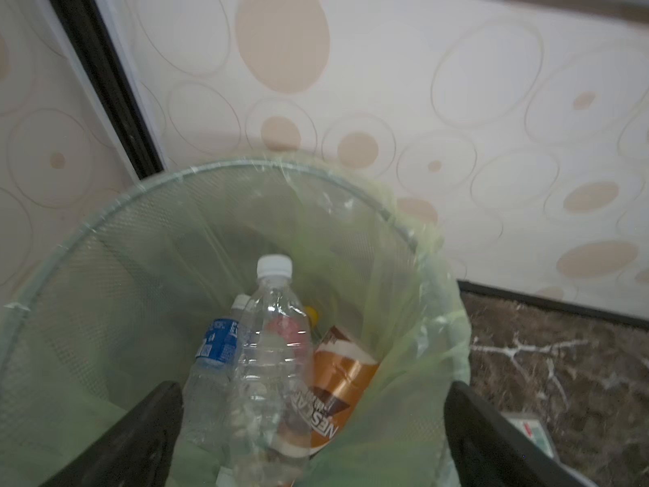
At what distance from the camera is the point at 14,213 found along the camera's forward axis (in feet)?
0.88

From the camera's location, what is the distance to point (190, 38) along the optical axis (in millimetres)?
307

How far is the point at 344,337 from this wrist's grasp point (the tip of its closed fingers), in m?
0.17

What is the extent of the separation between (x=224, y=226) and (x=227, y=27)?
8.17 inches

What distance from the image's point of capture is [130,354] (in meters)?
0.22

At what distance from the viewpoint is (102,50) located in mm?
304

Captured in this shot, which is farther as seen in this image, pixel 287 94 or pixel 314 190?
pixel 287 94

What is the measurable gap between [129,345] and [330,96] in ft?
1.07

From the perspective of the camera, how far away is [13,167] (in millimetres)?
260

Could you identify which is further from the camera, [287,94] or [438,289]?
[287,94]

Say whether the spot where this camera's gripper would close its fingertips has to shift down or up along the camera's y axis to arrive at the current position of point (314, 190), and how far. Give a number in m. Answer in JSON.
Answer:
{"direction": "up", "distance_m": 0.095}

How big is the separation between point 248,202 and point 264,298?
90 mm

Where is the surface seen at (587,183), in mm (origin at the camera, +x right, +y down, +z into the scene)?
(358, -77, 389)

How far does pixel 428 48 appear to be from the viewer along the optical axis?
290 mm

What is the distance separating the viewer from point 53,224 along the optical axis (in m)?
0.31

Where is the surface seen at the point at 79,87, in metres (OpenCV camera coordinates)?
(-0.297, -0.177, 0.316)

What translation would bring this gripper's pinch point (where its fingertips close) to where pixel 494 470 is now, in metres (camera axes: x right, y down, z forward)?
(0.050, 0.007, -0.020)

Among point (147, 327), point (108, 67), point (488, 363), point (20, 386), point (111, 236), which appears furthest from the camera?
point (488, 363)

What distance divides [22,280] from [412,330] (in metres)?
0.41

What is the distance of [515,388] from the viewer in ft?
1.47

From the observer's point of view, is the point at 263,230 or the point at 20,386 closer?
the point at 20,386

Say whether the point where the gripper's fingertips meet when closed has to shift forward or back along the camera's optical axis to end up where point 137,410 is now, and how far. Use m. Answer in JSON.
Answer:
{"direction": "back", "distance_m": 0.019}

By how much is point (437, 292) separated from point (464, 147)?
263mm

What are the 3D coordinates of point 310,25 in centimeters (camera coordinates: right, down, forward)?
(-1.5, -21.4, 28.5)

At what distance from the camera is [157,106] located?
375mm

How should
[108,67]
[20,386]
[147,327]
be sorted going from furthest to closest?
1. [108,67]
2. [147,327]
3. [20,386]

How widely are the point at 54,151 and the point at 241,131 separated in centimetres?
21.7
